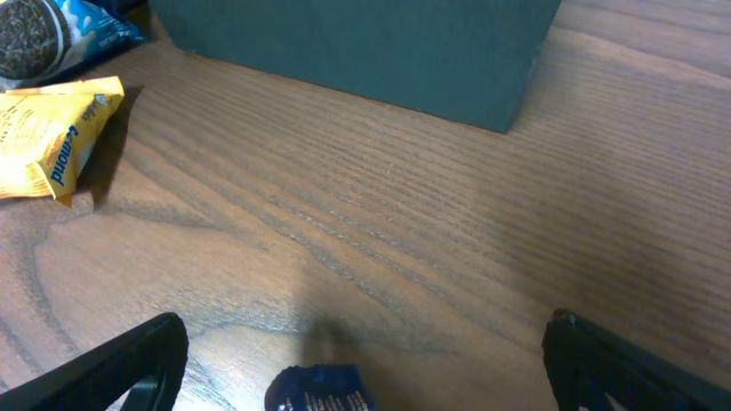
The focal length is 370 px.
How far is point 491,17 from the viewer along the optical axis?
129mm

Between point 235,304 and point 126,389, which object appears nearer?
point 126,389

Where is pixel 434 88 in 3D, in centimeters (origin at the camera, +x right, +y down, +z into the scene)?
(3.3, -5.3, 16.9)

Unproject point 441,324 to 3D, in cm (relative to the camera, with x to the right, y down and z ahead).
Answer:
(3.1, 4.7, 14.4)

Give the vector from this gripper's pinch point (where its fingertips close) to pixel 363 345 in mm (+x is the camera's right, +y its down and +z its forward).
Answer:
(1, 20, 48)

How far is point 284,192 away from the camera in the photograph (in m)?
0.177

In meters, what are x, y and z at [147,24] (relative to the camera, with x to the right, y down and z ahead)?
(-0.142, -0.119, 0.244)

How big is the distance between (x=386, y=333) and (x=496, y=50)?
0.116 meters

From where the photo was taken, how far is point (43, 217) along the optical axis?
178mm

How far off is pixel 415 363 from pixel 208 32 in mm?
198

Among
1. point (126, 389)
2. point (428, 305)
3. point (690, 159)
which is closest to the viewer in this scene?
point (126, 389)

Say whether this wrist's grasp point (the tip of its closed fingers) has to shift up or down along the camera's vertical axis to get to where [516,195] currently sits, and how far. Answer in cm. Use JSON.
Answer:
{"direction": "up", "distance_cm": 3.9}

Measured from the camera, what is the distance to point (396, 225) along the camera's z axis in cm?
16.5

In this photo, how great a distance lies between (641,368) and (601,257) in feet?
0.329

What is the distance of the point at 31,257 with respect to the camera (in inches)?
6.63

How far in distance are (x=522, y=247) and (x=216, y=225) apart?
5.37 inches

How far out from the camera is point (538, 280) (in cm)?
15.0

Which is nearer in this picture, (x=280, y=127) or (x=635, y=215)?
(x=635, y=215)

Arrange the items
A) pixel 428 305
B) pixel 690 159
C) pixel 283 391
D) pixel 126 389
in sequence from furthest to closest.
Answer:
pixel 690 159
pixel 428 305
pixel 283 391
pixel 126 389

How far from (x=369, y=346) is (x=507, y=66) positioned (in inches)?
4.76

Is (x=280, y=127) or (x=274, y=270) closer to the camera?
(x=274, y=270)

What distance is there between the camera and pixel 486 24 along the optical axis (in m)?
0.132

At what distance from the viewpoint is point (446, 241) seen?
161mm

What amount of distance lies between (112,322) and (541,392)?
170 mm

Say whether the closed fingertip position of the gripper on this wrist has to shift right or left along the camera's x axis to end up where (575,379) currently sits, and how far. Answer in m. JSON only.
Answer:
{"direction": "right", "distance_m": 0.047}

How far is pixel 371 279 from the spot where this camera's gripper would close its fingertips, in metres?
0.060

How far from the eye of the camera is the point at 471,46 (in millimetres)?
142
